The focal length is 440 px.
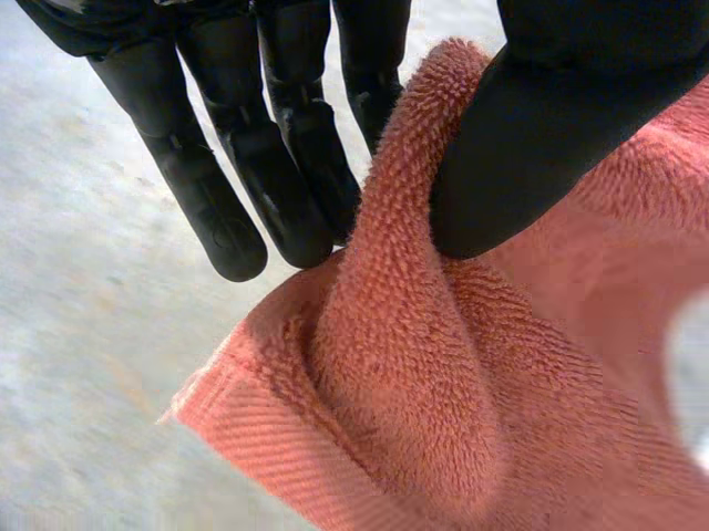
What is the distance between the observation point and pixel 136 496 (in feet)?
1.79

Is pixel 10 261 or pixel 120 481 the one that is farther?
pixel 10 261

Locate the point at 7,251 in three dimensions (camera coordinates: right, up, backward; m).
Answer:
(-0.531, 0.027, -0.657)

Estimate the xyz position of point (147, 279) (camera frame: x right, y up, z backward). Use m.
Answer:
(-0.309, -0.015, -0.643)

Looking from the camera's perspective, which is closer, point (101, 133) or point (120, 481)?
point (120, 481)

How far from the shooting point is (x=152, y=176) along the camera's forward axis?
0.70m

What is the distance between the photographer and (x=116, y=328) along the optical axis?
61.8cm

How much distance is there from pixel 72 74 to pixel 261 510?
2.602 ft

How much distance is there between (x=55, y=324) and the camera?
620 millimetres

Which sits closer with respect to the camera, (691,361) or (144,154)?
(691,361)

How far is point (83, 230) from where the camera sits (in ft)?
2.20

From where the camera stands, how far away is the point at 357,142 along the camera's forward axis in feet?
2.38

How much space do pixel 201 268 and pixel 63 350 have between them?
0.22m

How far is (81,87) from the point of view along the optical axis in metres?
0.76

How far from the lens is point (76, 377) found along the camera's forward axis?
595 millimetres

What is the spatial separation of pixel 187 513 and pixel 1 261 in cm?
46.9

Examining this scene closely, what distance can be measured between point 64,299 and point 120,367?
14.0 cm

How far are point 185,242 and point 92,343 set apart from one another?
191 mm

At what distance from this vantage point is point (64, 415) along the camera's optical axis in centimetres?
57.8

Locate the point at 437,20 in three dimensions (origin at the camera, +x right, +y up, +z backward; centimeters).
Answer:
(15.6, 47.7, -82.6)

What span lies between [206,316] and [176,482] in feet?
0.71
